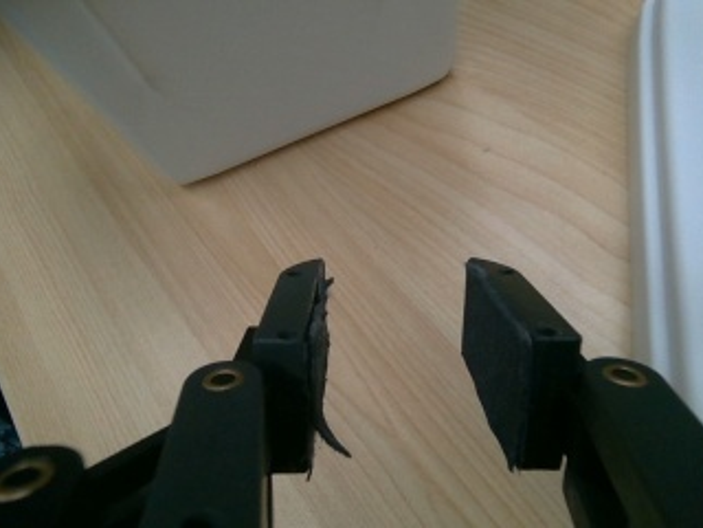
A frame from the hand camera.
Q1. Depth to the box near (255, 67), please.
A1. The camera is 7.6 in from the box near (255, 67).

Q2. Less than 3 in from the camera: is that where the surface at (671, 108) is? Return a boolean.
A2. false

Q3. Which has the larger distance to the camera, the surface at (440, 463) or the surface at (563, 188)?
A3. My answer is the surface at (563, 188).

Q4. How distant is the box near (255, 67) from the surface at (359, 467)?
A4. Just about 6.2 in.

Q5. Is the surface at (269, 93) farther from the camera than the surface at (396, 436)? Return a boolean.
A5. true

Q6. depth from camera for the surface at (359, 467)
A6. That's 6.5 in.

